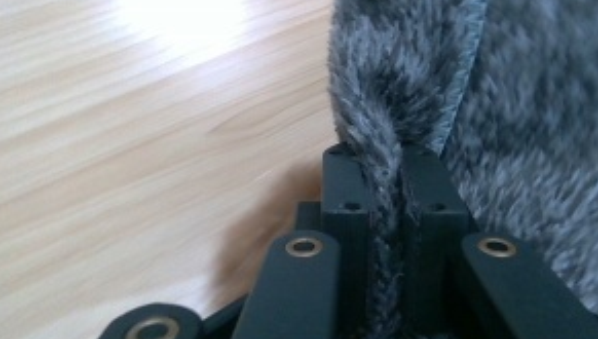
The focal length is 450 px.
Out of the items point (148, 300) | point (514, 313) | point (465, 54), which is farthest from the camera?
point (148, 300)

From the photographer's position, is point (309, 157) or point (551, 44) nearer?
point (551, 44)

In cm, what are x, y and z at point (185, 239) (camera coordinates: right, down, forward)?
(-5.2, 3.3, 21.4)

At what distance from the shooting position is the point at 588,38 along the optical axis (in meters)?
0.120

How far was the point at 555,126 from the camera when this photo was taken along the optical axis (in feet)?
0.397

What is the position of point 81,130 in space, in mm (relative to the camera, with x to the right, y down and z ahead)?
(-112, -20, 245)

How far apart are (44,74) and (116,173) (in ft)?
0.266

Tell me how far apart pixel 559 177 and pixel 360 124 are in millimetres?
63

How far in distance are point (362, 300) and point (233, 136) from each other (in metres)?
0.171

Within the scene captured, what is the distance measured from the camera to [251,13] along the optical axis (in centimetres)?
29.3

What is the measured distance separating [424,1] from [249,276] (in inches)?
5.62

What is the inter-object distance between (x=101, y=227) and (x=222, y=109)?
0.281 ft

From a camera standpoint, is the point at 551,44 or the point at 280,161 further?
the point at 280,161

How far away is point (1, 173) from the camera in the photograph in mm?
232

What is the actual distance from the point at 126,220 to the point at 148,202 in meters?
0.013

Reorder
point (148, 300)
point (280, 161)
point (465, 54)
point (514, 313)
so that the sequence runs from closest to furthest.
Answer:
point (514, 313) → point (465, 54) → point (148, 300) → point (280, 161)

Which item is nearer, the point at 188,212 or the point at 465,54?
the point at 465,54

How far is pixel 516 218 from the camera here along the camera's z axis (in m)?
0.120

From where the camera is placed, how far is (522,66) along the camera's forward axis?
121 mm

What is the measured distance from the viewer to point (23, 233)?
21.6 cm

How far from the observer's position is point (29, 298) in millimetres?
200

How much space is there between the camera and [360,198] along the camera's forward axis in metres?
0.088

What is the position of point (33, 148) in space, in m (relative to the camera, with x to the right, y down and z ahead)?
(-0.132, -0.010, 0.239)
